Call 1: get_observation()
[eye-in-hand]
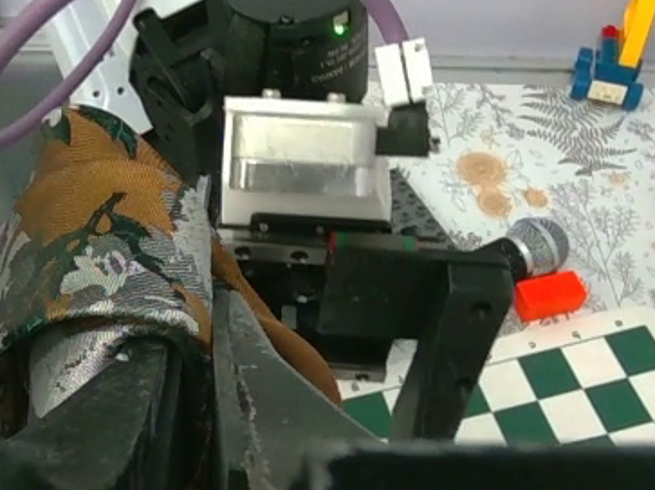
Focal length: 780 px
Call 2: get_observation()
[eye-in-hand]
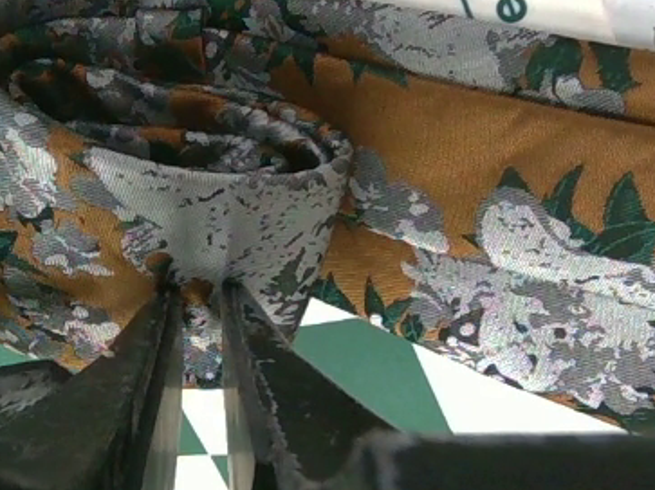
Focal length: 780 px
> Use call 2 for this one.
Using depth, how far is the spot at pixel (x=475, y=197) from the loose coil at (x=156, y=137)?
about 0.058 metres
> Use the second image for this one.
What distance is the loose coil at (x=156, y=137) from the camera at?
about 0.130 metres
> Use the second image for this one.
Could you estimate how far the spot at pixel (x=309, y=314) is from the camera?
about 0.185 metres
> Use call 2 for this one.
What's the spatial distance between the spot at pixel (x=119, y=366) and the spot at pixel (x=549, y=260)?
about 0.082 metres
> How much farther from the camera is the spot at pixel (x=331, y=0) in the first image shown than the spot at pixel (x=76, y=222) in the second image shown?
0.158 metres
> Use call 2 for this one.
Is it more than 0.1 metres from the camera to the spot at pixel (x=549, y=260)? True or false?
true
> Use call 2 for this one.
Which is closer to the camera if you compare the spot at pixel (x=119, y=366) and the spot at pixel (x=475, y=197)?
the spot at pixel (x=119, y=366)
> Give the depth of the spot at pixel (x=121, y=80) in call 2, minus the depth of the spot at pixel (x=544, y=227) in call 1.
-0.530 metres
